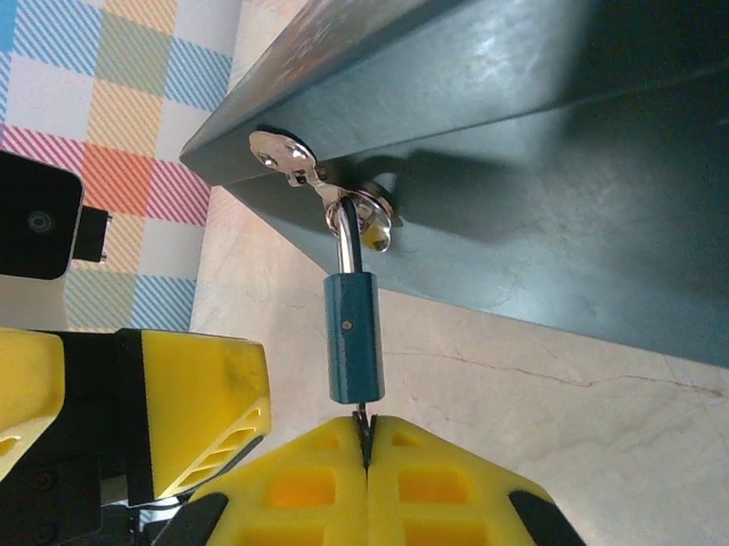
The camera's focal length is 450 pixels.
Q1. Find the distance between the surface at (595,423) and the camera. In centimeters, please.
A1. About 15.0 cm.

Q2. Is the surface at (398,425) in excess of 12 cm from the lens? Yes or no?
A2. No.

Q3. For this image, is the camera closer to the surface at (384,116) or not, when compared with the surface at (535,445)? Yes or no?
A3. Yes.

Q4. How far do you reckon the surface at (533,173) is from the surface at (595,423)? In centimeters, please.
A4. About 12.4 cm.

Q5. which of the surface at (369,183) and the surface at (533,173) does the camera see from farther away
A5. The surface at (369,183).

